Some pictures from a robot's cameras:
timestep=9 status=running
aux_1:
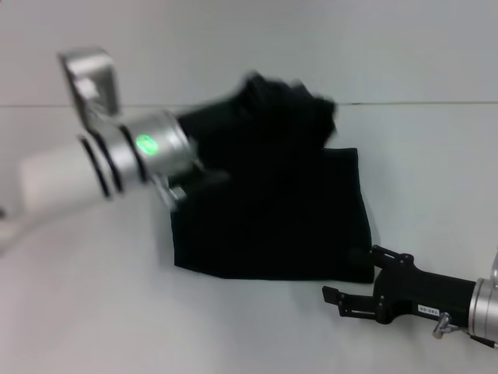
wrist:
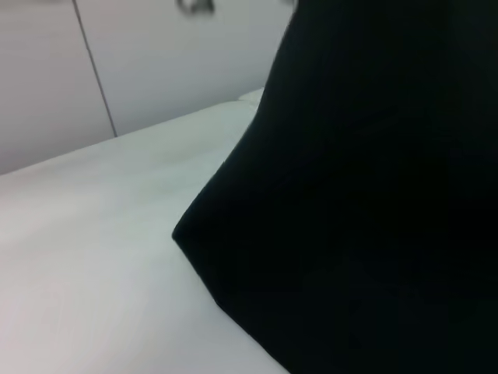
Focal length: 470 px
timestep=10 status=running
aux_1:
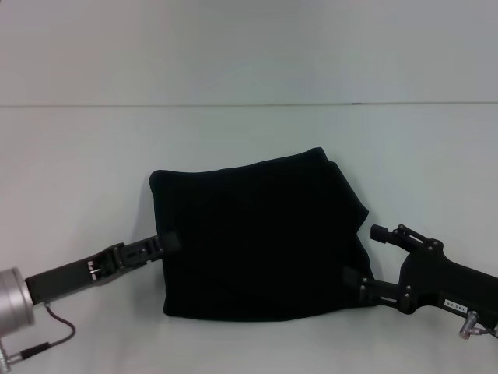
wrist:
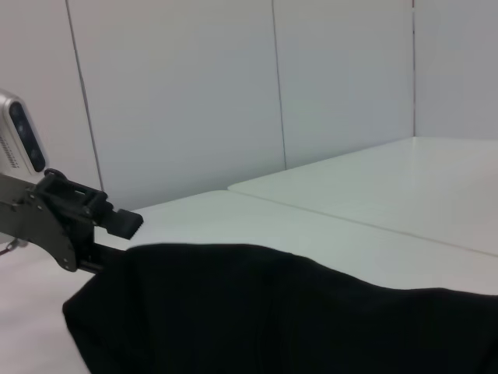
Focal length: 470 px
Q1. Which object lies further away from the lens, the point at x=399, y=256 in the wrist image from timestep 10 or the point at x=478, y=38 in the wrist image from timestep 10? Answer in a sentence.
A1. It would be the point at x=478, y=38 in the wrist image from timestep 10.

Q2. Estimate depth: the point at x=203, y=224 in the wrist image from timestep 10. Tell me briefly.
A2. Close to 0.674 m.

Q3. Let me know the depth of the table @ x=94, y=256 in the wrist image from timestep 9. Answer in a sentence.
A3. It's 0.396 m away.

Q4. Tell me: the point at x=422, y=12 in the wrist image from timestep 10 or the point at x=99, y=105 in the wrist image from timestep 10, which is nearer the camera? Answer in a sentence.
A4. It looks like the point at x=99, y=105 in the wrist image from timestep 10 is nearer.

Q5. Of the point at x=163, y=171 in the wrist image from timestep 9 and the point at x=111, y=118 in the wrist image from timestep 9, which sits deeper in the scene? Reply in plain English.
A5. Farther: the point at x=111, y=118 in the wrist image from timestep 9

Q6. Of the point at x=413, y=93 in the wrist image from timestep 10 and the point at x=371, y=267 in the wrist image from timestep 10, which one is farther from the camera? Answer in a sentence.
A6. The point at x=413, y=93 in the wrist image from timestep 10 is more distant.

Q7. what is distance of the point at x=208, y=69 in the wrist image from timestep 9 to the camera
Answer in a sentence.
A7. That's 0.846 m.

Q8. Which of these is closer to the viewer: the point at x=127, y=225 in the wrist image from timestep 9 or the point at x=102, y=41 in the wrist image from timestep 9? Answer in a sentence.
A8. The closer one is the point at x=127, y=225 in the wrist image from timestep 9.

